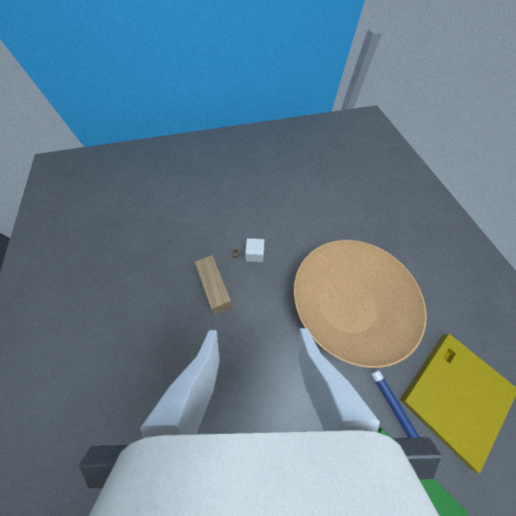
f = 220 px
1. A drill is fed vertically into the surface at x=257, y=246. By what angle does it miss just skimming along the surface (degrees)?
90
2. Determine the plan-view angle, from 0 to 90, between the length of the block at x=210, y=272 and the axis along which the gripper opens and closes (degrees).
67
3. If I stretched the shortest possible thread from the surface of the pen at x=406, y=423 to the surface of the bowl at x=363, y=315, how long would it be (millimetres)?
24
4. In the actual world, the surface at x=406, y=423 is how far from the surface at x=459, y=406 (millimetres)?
63
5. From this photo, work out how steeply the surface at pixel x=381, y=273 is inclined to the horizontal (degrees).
41
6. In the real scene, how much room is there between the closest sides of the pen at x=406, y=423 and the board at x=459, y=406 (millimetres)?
5
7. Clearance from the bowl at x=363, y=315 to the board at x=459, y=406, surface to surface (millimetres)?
43
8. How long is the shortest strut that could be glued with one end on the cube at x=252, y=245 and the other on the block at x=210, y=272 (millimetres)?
43
